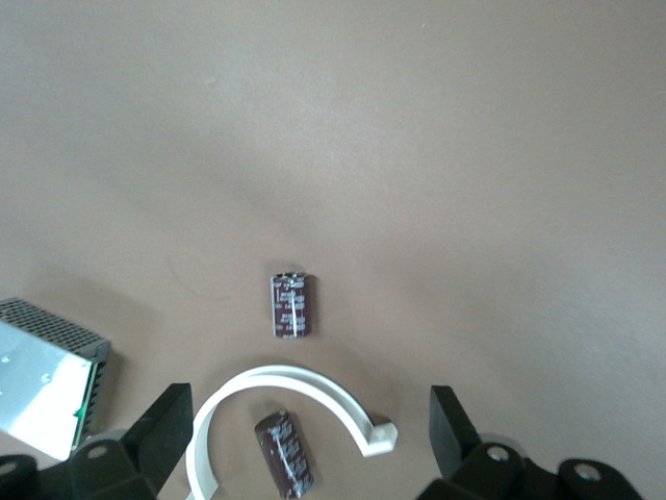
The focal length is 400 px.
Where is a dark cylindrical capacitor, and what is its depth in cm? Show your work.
Location: (290, 305)
Edges: (290, 272), (291, 339)
Apparent size = sqrt((291 - 290)^2 + (339 - 272)^2) = 67 px
True size: about 5.0 cm
Distance from the camera = focal length * true size / apparent size = 400 * 5.0 / 67 = 29.9 cm
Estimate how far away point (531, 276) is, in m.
0.292
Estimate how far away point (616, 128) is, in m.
0.271
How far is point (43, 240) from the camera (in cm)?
36.4
